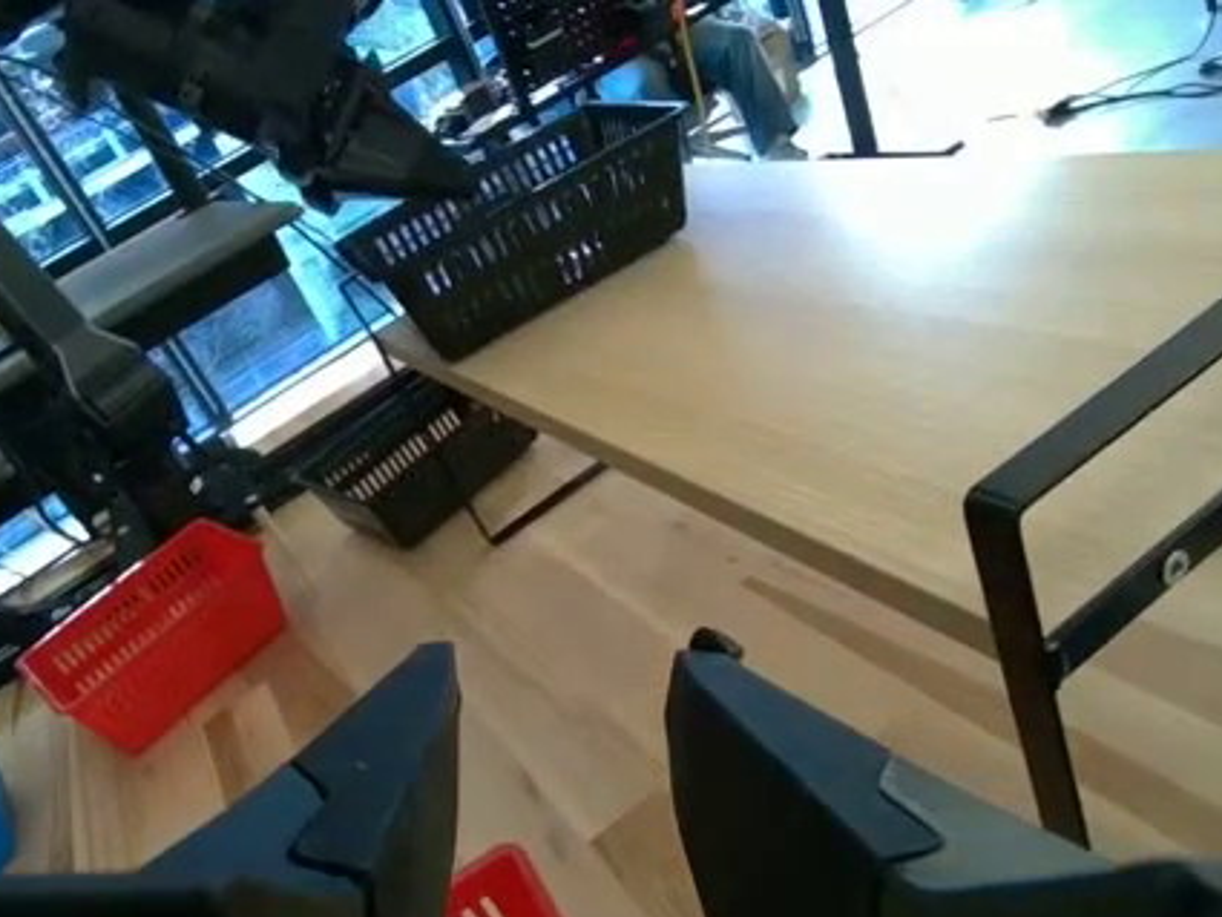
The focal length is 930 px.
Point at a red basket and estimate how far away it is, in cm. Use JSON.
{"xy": [159, 636], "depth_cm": 55.9}
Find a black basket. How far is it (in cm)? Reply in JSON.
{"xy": [478, 260], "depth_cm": 41.9}
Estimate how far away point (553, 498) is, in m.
0.594
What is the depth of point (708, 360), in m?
0.325
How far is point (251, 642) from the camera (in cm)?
59.5
